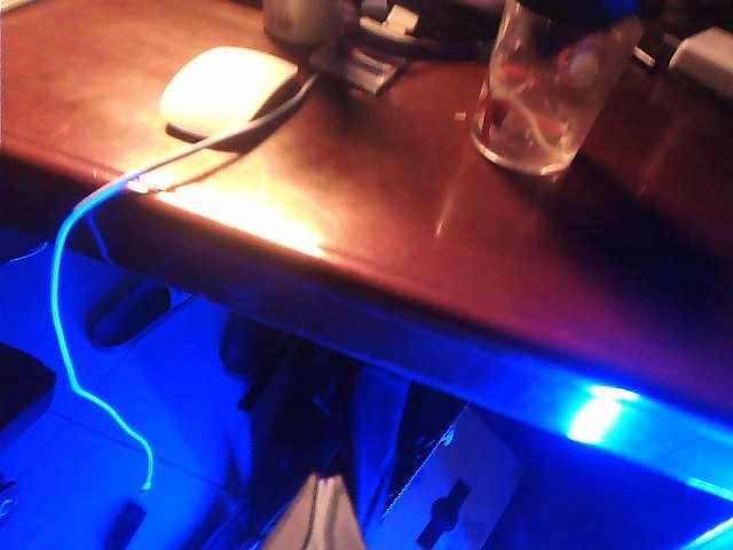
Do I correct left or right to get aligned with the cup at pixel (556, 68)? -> Relative to my fingers, the cup at pixel (556, 68) is on my right.
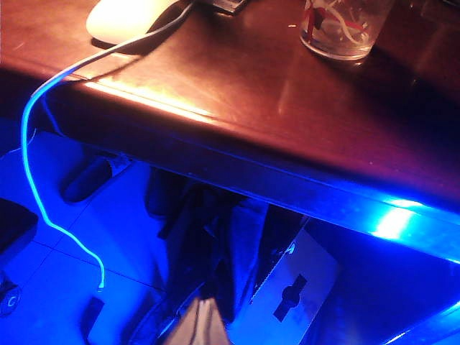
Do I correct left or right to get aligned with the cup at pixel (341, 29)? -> Relative to my fingers, the cup at pixel (341, 29) is on my right.
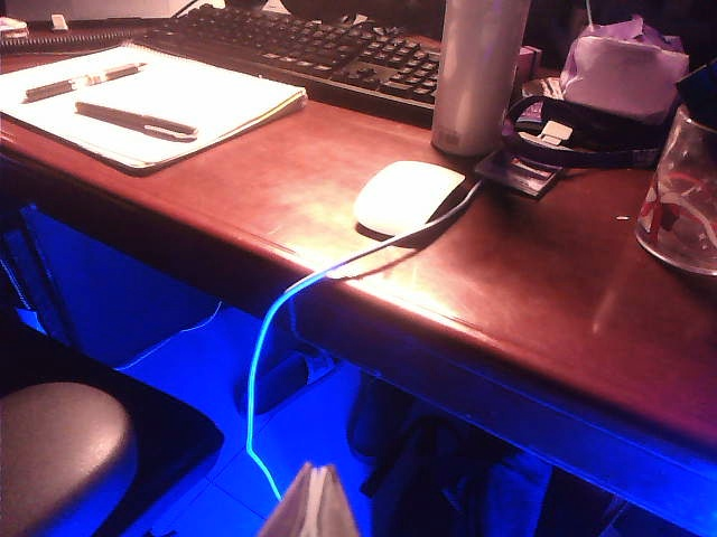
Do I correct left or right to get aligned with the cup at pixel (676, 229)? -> Relative to my fingers, the cup at pixel (676, 229) is on my right.
